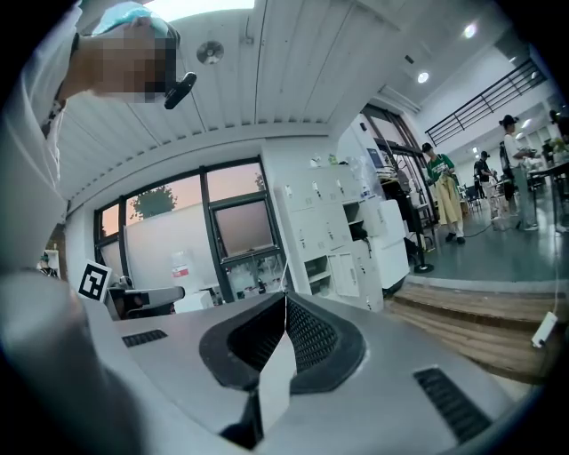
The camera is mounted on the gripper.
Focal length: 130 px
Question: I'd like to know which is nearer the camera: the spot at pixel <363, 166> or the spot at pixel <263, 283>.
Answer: the spot at pixel <363, 166>

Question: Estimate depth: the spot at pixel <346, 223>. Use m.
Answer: 1.33 m

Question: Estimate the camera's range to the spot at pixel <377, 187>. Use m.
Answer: 1.51 m

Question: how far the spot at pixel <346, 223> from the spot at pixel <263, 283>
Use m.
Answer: 1.43 m

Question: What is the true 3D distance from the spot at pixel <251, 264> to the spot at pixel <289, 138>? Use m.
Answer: 2.04 m

